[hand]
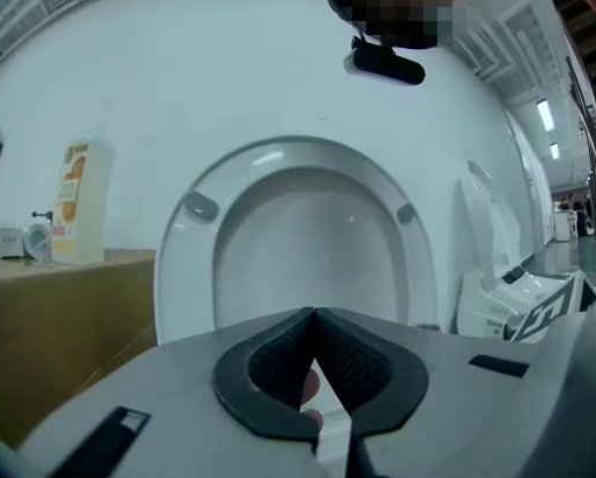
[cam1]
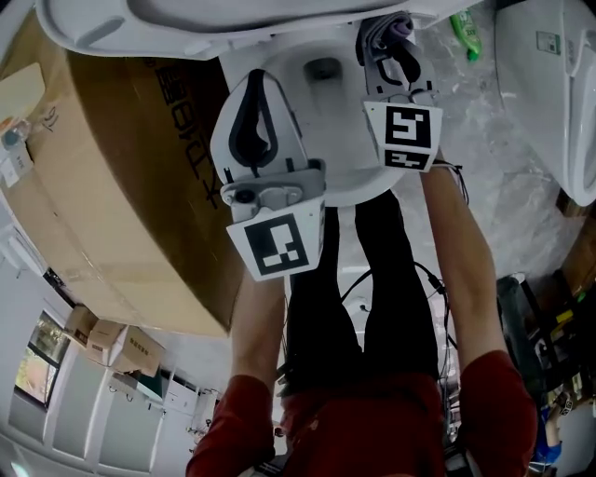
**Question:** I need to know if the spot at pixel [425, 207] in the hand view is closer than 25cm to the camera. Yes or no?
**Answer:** no

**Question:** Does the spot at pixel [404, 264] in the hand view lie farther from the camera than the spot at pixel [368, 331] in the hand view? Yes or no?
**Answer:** yes

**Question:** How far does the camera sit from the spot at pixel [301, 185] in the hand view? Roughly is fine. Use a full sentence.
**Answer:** The distance between the lens and the spot at pixel [301, 185] in the hand view is 22cm.

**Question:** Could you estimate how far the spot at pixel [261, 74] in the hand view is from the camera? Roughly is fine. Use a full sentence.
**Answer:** The depth of the spot at pixel [261, 74] in the hand view is 42cm.

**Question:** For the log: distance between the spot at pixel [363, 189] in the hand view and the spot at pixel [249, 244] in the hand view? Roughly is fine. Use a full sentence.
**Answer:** The spot at pixel [363, 189] in the hand view and the spot at pixel [249, 244] in the hand view are 17cm apart.

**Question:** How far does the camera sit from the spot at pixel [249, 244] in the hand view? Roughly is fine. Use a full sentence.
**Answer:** The camera is separated from the spot at pixel [249, 244] in the hand view by 20cm.

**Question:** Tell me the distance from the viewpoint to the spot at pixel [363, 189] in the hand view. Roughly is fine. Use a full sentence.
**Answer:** From the lens, the spot at pixel [363, 189] in the hand view is about 23cm away.

